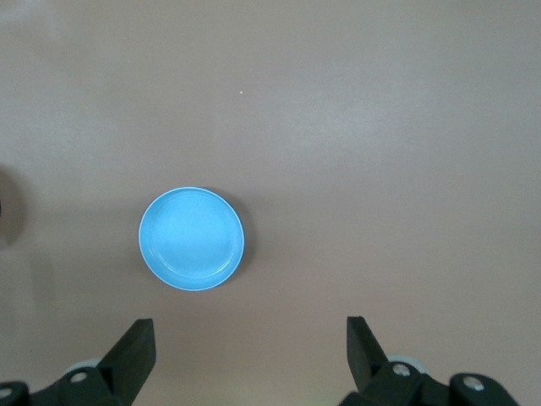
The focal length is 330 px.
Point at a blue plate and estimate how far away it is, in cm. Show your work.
Pixel: (190, 228)
Edge pixels: (139, 238), (243, 238)
Apparent span = 243 − 139 = 104 px
Actual span ≈ 19.6 cm
Distance = focal length × actual span / apparent span = 330 × 19.6 / 104 = 62.2 cm
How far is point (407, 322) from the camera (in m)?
0.631
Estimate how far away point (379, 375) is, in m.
0.104
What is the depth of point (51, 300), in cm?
65.8
